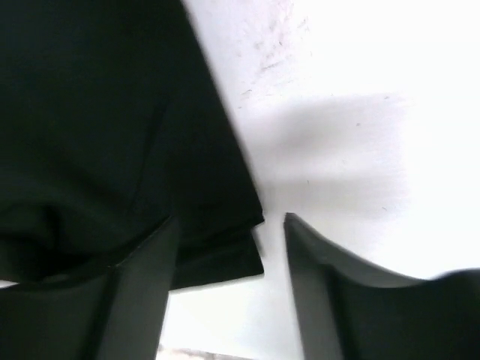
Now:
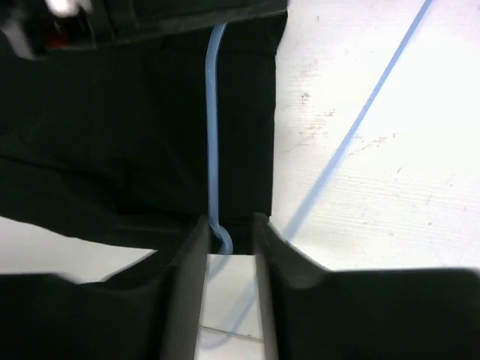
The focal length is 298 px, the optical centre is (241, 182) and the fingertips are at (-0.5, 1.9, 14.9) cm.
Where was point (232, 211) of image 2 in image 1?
[211, 225]
